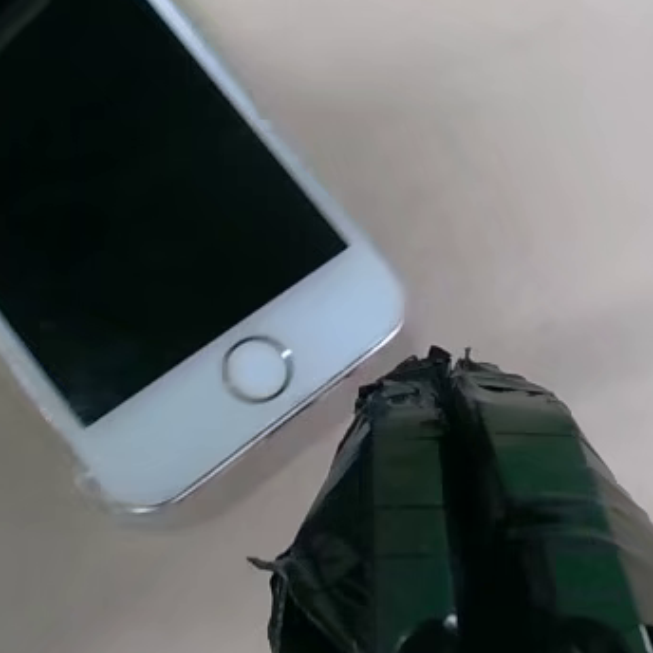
For my lab report, what is the width of the home button at pixel (x=261, y=369), in centimetres? A rough figure will do. Leave out the unit.
1
I want to know how far the home button at pixel (x=261, y=369) is from the camera. I need it in centimetres. A rough figure will do. Leave out the unit.
12
